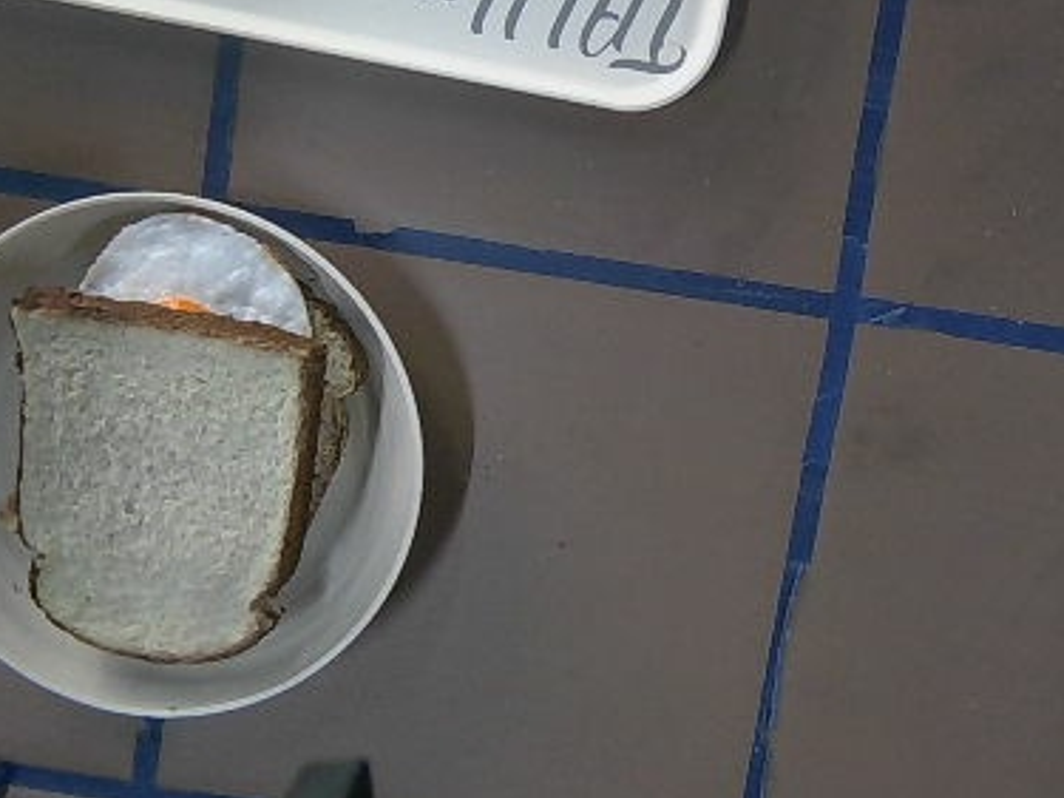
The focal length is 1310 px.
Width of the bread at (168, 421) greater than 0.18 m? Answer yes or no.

No

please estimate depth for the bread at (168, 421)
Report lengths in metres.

About 0.468 m

